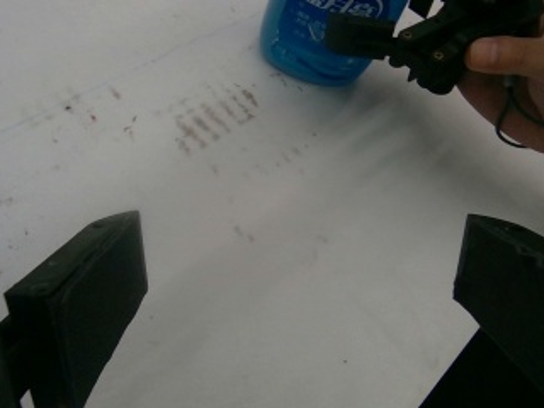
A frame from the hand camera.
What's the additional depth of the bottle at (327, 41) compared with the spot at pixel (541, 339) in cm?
approx. 18.1cm

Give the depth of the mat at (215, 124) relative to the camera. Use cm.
approx. 26.5cm

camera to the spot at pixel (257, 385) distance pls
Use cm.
approx. 21.8cm

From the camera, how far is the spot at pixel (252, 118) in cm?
approx. 27.5cm

